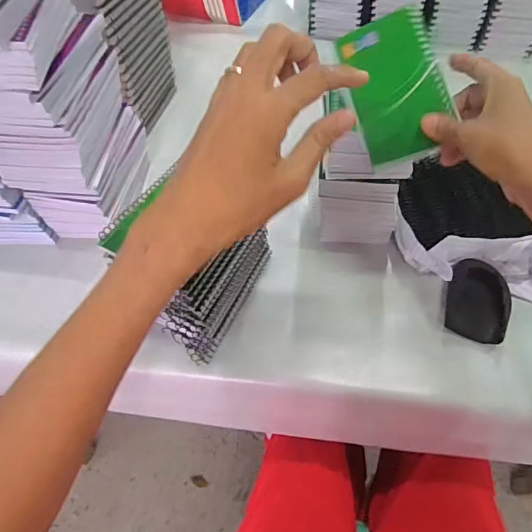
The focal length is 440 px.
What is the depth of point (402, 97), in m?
0.38
